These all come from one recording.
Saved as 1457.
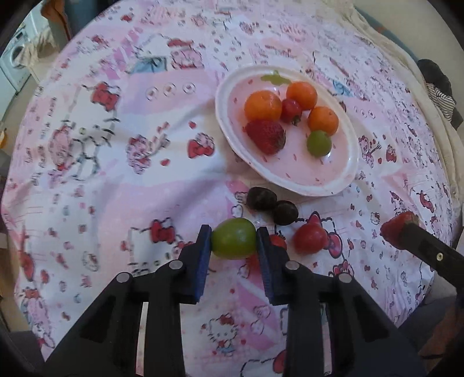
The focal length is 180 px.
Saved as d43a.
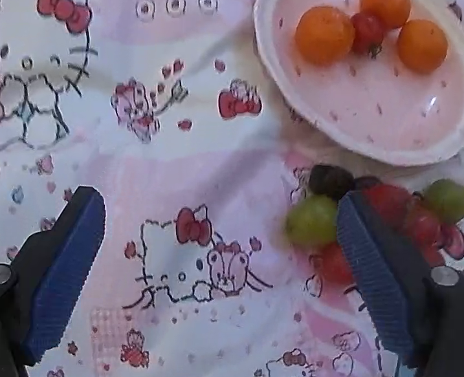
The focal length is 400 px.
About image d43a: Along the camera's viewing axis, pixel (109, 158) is 21.6 cm out.
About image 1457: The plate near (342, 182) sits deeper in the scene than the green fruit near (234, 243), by 6.4 cm.
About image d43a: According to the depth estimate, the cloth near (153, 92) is 24.8 cm from the camera.
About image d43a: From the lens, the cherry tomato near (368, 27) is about 27.2 cm away.
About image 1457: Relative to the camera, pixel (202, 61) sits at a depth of 19.5 cm.
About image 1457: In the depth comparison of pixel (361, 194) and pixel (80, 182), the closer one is pixel (80, 182).
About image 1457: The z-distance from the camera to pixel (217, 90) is 17.6 cm.
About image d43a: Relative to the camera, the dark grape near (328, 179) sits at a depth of 23.3 cm.
